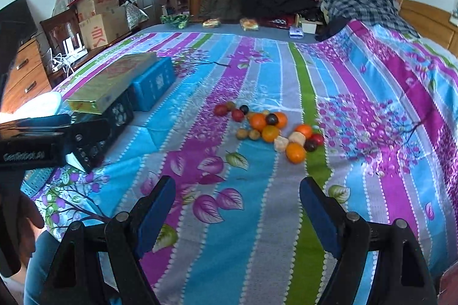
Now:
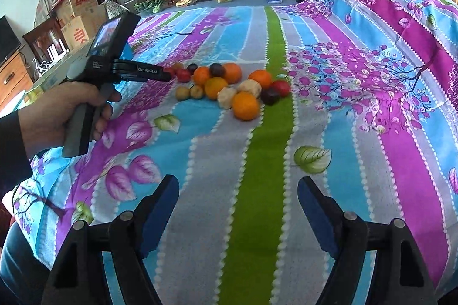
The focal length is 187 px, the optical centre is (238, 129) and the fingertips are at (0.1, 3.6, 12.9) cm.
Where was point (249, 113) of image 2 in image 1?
[298, 159]
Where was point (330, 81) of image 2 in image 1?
[349, 134]
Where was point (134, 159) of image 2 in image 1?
[222, 191]
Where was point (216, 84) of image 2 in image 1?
[272, 132]
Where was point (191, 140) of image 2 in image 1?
[268, 179]
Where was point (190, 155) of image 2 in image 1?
[266, 189]
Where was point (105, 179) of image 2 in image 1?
[193, 206]
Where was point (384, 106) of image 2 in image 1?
[385, 157]
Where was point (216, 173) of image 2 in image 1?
[283, 202]
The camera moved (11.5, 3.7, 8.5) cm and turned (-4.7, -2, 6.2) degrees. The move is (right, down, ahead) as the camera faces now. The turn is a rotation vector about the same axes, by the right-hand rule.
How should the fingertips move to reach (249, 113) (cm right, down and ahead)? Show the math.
In image 1: (298, 159)
Lens distortion: too large to triangulate
Estimated depth ≈ 24.4 cm
Right of the camera = (x - centre x) × depth / focal length = (249 - 238) × 24.4 / 187 = 1.4 cm
Down from the camera = (y - centre y) × depth / focal length = (113 - 129) × 24.4 / 187 = -2.1 cm
Offset = (right, down, depth) - fingertips = (1.4, -2.1, 24.4) - (0.1, 3.6, 12.9) = (1.3, -5.7, 11.5) cm
Is that point where the fingertips would close? no
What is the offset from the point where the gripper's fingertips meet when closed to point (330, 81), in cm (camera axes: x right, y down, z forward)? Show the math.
In image 1: (349, 134)
Lens distortion: too large to triangulate
Estimated depth ≈ 30.3 cm
Right of the camera ≈ 16.7 cm
Down from the camera ≈ -8.7 cm
Offset = (right, down, depth) - fingertips = (16.7, -8.7, 30.3) - (0.1, 3.6, 12.9) = (16.6, -12.3, 17.4) cm
Is that point where the fingertips would close? no
